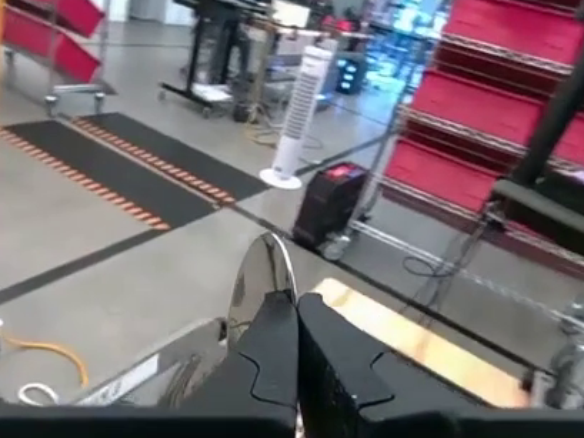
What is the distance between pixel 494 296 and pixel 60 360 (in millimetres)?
2025

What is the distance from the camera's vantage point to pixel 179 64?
5115mm

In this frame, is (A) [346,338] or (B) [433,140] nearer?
(A) [346,338]

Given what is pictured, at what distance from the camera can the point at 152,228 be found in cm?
219.4

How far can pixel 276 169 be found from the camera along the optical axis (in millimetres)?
3156

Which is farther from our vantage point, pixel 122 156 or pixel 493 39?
pixel 122 156

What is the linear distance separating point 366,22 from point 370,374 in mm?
5195

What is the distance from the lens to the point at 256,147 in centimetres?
360.0

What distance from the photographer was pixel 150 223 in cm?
224.1

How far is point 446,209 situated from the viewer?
2169 mm

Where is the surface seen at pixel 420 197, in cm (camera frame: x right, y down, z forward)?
(59.6, -9.8, 223.3)

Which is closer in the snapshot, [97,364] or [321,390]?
[321,390]

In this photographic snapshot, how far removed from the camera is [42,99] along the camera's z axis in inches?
128.67

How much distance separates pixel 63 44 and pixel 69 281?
205.6 cm

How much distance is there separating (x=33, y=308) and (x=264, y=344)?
1.746 meters

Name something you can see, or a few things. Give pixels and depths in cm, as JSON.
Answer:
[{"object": "bowl", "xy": [264, 273], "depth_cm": 11.7}]

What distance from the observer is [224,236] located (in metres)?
2.336

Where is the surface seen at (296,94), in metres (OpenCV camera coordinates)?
(0.020, -0.774, 2.934)
